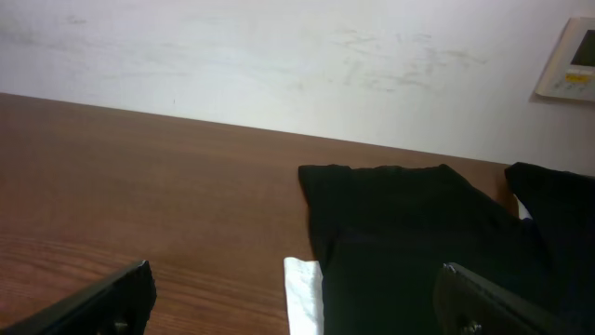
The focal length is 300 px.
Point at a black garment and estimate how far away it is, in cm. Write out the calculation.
Location: (403, 220)
Endpoints: (313, 251), (541, 246)
Apparent span = sqrt((541 - 313)^2 + (251 - 246)^2) = 228 px
Real span: about 27.2 cm
Distance = focal length * real span / apparent span = 300 * 27.2 / 228 = 35.8 cm
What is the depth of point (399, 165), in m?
0.554
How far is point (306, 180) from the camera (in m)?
0.465
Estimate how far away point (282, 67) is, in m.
0.580
